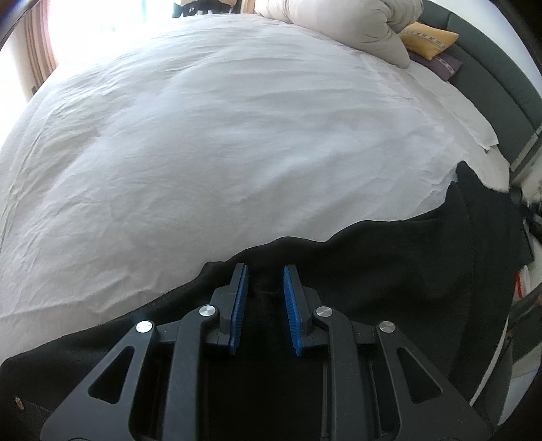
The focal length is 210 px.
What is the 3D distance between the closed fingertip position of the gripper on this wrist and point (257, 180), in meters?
0.06

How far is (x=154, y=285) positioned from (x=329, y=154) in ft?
0.55

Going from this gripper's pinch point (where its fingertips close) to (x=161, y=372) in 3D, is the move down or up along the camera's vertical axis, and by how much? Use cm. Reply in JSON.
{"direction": "down", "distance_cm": 2.1}

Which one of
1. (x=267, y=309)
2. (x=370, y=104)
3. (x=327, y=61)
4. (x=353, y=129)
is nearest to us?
(x=267, y=309)

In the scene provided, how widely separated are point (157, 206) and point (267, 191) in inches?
2.92

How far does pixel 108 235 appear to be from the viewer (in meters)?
0.10

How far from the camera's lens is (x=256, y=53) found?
0.30m

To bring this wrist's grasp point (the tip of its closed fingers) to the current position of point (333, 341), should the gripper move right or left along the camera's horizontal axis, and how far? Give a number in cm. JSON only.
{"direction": "right", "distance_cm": 2.3}

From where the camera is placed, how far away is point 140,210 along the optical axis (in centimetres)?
11.7

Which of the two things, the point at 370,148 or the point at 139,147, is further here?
the point at 370,148

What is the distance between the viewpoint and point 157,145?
14.5 centimetres

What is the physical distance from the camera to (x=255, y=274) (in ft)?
0.40

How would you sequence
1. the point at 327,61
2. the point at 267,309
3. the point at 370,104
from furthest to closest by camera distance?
1. the point at 327,61
2. the point at 370,104
3. the point at 267,309

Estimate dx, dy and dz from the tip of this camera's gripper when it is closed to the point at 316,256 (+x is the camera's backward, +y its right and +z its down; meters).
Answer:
(-0.005, 0.034, -0.010)

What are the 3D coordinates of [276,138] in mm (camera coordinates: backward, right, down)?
(-171, 8, -70)

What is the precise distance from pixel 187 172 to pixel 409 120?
374 mm

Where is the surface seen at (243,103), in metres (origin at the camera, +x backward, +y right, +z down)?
(-0.191, -0.024, -0.120)

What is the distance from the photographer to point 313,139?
0.18 m

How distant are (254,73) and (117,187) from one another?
23.4 cm

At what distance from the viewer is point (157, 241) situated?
0.365ft

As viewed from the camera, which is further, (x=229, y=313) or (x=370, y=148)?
(x=370, y=148)

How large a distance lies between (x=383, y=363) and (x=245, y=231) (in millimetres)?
103

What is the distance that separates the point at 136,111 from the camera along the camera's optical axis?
0.17m

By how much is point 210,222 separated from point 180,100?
0.500ft

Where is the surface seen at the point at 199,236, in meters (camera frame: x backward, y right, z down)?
(-0.119, -0.040, 0.010)

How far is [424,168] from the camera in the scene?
208 mm

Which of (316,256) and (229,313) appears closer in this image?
(229,313)
